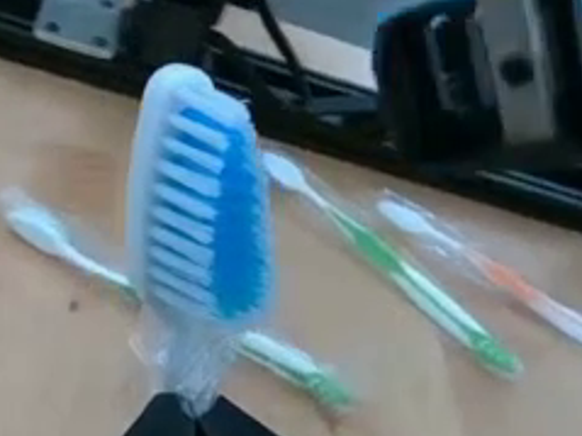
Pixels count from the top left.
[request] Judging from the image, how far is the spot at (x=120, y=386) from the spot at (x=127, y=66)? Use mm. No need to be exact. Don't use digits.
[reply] Two hundred thirty-seven millimetres.
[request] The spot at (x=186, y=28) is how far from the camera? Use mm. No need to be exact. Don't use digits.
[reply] Five hundred two millimetres.
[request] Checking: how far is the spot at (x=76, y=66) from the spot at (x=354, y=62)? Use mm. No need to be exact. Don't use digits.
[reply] Two hundred forty-nine millimetres.
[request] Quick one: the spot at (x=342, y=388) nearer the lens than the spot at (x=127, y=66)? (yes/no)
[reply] Yes.
